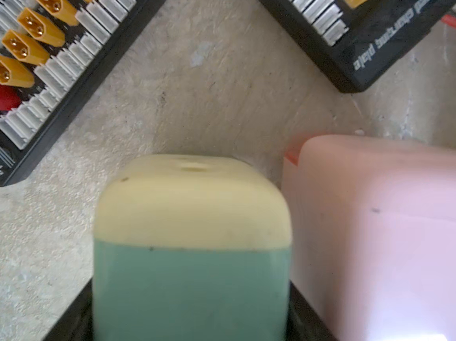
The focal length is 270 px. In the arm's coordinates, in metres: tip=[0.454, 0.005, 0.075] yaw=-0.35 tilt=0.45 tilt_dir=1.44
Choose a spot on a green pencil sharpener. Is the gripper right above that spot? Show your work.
Green pencil sharpener: pixel (189, 269)
Going straight down, the gripper lands at: (191, 282)
Offset right in the picture ≈ 0.003 m
Offset up in the picture ≈ 0.021 m
Picture right, in the arm's axes = (cos(yaw), sin(yaw)) = (cos(-0.35), sin(-0.35)) = (0.939, -0.343)
Picture up, in the arm's axes = (-sin(yaw), cos(yaw)) = (0.343, 0.939)
Move = offset right × picture right + offset up × picture up = 0.003 × (0.939, -0.343) + 0.021 × (0.343, 0.939) = (0.010, 0.019) m
Goal = tip + move = (0.454, 0.005) + (0.010, 0.019) = (0.464, 0.024) m
Length of the move = √(0.010² + 0.019²) = 0.021 m
Lined up (within 0.02 m)? 0.021 ≥ 0.02, so no
